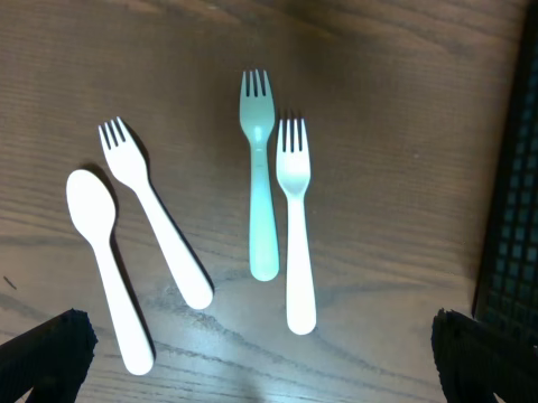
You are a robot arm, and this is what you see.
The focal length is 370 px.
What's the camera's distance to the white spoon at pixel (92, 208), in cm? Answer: Looks like 27.3 cm.
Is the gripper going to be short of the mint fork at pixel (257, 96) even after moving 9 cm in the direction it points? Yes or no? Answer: yes
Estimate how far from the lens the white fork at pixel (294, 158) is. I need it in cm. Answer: The white fork at pixel (294, 158) sits about 27.5 cm away.
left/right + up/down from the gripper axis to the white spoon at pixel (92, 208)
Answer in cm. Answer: To center the white spoon at pixel (92, 208) on the tool axis, the gripper moves 12.5 cm left and 5.2 cm down.
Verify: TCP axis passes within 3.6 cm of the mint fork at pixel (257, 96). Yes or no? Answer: yes
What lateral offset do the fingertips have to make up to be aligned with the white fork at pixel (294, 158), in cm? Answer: From here, 2.7 cm right.
